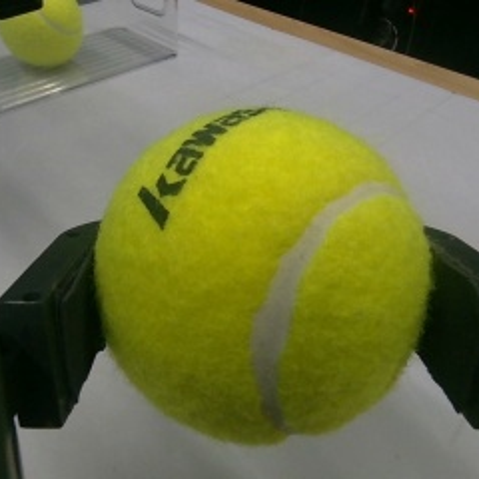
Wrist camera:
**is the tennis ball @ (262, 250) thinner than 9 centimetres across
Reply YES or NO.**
YES

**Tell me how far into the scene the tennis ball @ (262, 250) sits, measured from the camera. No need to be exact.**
5 centimetres

